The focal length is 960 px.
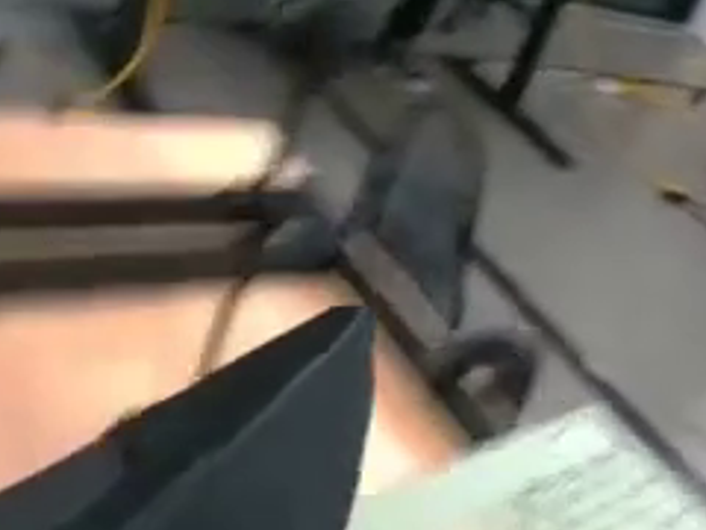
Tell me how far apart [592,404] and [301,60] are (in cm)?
143.5

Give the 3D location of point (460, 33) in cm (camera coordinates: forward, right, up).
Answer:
(355.8, 40.5, 86.9)

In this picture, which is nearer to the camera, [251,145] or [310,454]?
[310,454]

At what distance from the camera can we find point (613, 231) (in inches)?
104.77

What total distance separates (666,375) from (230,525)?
2192 mm

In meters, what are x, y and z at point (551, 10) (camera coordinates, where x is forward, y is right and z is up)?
(3.006, 0.640, 0.827)

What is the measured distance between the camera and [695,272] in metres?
2.613

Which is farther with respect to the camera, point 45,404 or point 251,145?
point 251,145

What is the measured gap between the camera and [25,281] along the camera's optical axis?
0.557 metres

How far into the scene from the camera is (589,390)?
1.993 m

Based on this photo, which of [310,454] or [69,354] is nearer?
[310,454]

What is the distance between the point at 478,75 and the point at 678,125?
0.900 metres

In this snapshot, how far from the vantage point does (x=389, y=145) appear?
5.431 feet

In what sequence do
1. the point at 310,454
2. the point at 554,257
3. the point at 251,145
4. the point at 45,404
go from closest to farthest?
the point at 310,454
the point at 45,404
the point at 251,145
the point at 554,257

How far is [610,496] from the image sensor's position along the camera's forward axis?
32.9 centimetres

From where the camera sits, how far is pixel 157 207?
2.064 ft

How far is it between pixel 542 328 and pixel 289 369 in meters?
2.086

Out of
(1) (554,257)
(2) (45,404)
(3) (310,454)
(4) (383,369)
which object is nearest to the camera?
(3) (310,454)

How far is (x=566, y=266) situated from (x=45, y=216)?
1941mm

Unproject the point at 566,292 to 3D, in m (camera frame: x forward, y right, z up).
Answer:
(2.299, 0.521, -0.070)

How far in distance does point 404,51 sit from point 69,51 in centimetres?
105.3

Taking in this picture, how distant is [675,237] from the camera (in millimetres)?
2754

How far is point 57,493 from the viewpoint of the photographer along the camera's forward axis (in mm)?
72
